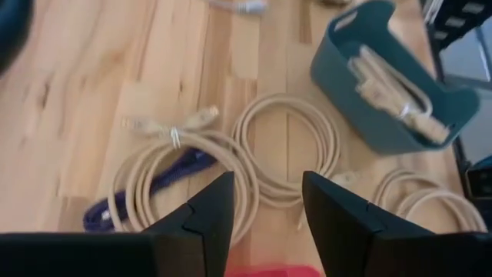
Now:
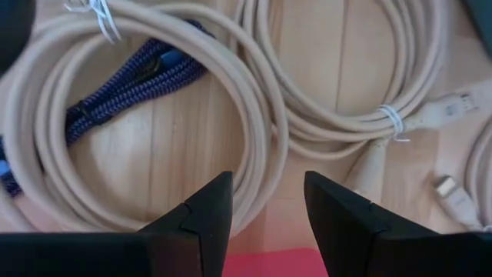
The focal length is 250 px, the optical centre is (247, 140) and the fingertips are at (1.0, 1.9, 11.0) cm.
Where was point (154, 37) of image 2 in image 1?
[194, 146]
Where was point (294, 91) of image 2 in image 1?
[262, 171]
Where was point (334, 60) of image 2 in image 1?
[283, 154]
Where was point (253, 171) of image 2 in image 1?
[241, 211]
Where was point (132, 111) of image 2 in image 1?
[178, 182]
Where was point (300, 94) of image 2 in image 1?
[265, 172]
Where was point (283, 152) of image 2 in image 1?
[257, 201]
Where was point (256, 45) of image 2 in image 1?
[241, 148]
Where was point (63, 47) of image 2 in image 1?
[155, 151]
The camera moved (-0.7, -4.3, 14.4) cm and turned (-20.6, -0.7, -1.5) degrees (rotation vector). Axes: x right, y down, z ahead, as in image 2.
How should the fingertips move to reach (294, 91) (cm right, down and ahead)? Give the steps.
Match in image 1: (262, 171)
Lens distortion: small
Without the rotation = (262, 171) rotated by (20.6, 0.7, 1.5) degrees = (266, 80)
Parallax in x = 266 − 294 = -28 px
Pixels from centre = 266 − 247 = 19 px
Depth = (focal length × move right − pixels from centre × move ahead) / parallax = (250 × (-0.7) − 19 × 14.4) / (-28) = (-175 − 273.6) / (-28) = -448.6 / (-28) = 16.0 cm
Right of the camera = (x − centre x) × depth / focal length = (294 − 247) × 16.0 / 250 = 3.0 cm
Down from the camera = (y − centre y) × depth / focal length = (91 − 140) × 16.0 / 250 = -3.1 cm
Offset = (right, down, depth) − fingertips = (3.0, -3.1, 16.0) − (1.0, 1.9, 11.0) = (2.0, -5.0, 5.0) cm
Would closing now pinch that exact spot? no
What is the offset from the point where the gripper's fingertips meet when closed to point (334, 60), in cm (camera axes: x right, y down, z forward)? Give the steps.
Match in image 1: (283, 154)
Lens distortion: small
Without the rotation = (283, 154) rotated by (20.6, 0.7, 1.5) degrees = (289, 63)
Parallax in x = 289 − 334 = -45 px
Pixels from centre = 289 − 247 = 42 px
Depth = (focal length × move right − pixels from centre × move ahead) / parallax = (250 × (-0.7) − 42 × 14.4) / (-45) = (-175 − 604.8) / (-45) = -779.8 / (-45) = 17.3 cm
Right of the camera = (x − centre x) × depth / focal length = (334 − 247) × 17.3 / 250 = 6.0 cm
Down from the camera = (y − centre y) × depth / focal length = (60 − 140) × 17.3 / 250 = -5.5 cm
Offset = (right, down, depth) − fingertips = (6.0, -5.5, 17.3) − (1.0, 1.9, 11.0) = (5.0, -7.4, 6.3) cm
Would closing now pinch that exact spot? no
